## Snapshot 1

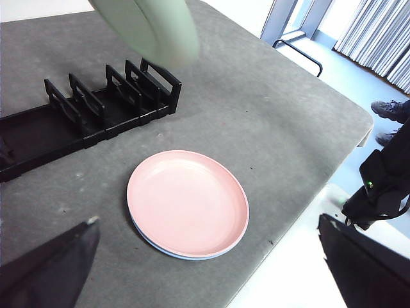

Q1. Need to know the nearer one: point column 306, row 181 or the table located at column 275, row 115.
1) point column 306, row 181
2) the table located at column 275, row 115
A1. 1) point column 306, row 181

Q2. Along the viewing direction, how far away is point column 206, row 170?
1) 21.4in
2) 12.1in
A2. 1) 21.4in

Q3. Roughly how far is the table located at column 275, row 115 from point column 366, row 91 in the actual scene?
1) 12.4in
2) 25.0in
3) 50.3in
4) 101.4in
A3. 4) 101.4in

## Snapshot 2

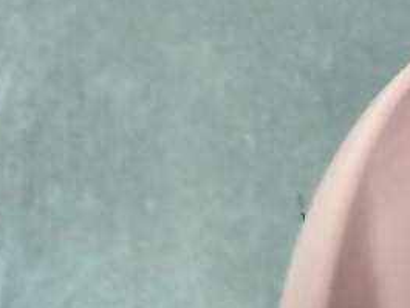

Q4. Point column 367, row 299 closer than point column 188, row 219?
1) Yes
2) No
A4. 1) Yes

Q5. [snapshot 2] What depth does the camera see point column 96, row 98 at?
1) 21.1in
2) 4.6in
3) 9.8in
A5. 1) 21.1in

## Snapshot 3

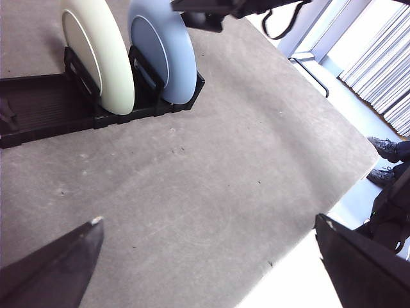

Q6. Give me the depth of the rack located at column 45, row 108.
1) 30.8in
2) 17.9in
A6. 2) 17.9in

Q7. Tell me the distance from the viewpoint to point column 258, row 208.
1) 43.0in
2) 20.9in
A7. 2) 20.9in

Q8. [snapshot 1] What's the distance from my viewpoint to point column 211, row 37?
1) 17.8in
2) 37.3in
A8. 2) 37.3in

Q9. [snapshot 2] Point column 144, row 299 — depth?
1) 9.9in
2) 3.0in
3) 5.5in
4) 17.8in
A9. 4) 17.8in

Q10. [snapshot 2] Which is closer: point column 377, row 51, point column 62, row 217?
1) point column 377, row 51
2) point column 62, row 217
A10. 1) point column 377, row 51

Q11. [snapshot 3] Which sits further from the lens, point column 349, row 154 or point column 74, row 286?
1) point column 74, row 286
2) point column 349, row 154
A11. 2) point column 349, row 154

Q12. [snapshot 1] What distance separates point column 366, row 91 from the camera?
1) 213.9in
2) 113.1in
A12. 2) 113.1in

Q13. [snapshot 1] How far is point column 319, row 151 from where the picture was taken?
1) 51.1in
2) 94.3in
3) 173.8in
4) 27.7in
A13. 4) 27.7in

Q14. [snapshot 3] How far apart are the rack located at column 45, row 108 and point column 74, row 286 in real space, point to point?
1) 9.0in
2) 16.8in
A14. 2) 16.8in

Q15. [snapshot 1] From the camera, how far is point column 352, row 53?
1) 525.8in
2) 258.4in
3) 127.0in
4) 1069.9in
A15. 3) 127.0in

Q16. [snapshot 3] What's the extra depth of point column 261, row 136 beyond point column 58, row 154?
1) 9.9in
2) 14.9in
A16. 1) 9.9in

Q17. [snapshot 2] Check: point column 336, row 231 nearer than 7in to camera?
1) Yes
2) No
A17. 1) Yes

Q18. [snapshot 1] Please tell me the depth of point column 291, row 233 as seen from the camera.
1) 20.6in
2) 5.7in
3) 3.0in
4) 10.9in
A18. 1) 20.6in

